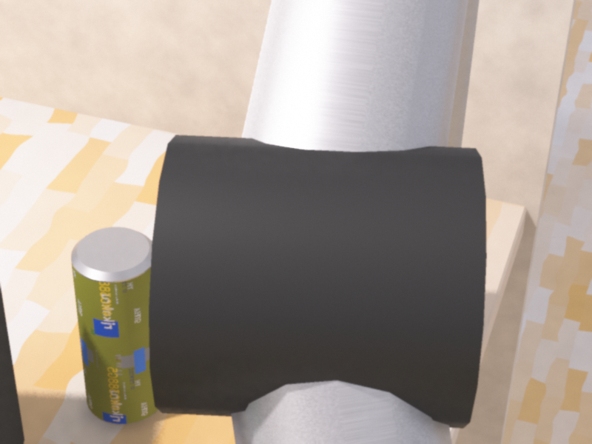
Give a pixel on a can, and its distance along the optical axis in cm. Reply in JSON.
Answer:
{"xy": [115, 323], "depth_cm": 83.5}

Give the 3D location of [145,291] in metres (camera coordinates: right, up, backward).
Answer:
(-0.094, -0.043, -0.832)

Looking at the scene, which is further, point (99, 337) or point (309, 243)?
point (99, 337)

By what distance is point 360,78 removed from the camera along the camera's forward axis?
0.382m

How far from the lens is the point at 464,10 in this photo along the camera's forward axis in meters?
0.423

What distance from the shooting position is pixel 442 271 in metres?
0.348

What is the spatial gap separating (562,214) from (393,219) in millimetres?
1988

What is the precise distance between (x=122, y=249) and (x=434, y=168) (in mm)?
490

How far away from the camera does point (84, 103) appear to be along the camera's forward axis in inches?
46.63

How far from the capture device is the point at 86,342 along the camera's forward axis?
85.7cm

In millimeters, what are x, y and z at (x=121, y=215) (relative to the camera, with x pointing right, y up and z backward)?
(-141, 5, -1078)

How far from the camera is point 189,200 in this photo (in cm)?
35.5

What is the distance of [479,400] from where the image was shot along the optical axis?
1243mm

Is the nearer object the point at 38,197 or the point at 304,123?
the point at 304,123

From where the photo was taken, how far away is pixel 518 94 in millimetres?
1037

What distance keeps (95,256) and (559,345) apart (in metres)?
1.329

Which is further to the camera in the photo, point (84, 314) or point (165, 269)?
point (84, 314)

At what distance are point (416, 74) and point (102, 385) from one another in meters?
0.531
